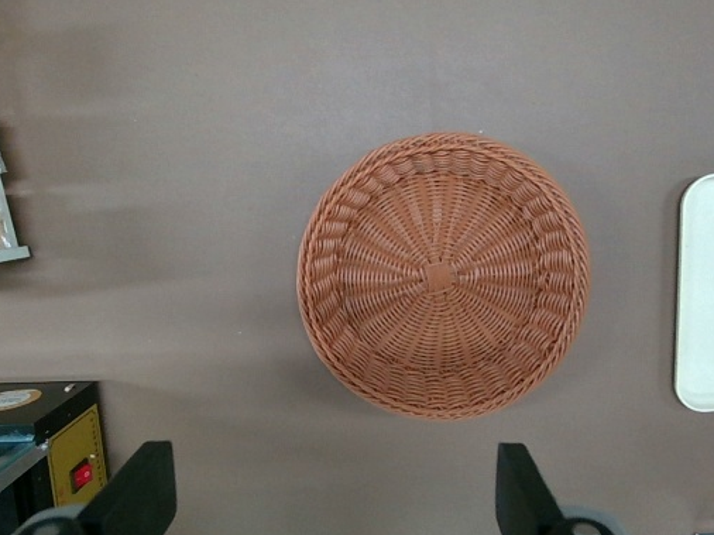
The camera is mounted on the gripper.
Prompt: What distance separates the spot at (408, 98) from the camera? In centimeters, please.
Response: Around 57 cm.

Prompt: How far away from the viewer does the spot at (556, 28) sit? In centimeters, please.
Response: Around 55 cm.

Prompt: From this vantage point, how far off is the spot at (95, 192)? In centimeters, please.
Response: Around 61 cm.

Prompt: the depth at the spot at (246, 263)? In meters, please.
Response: Around 0.61 m.

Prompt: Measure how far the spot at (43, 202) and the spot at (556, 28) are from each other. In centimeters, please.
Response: Around 58 cm.

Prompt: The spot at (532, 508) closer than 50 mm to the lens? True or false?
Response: False.

